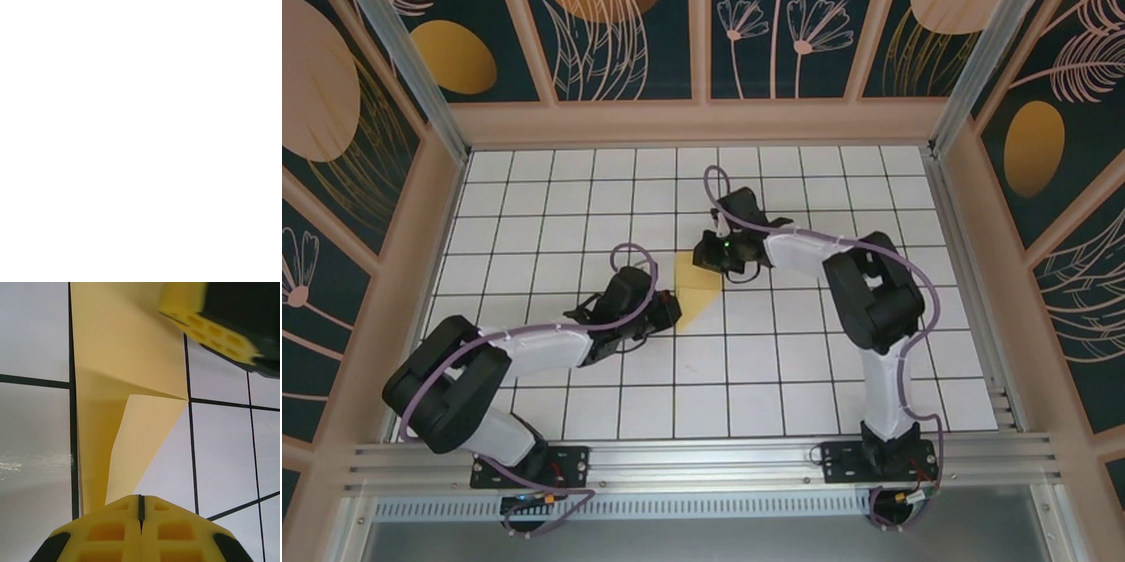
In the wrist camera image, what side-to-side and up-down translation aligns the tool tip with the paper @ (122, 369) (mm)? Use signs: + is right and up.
(-13, 36)

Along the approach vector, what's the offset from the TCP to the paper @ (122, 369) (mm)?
84

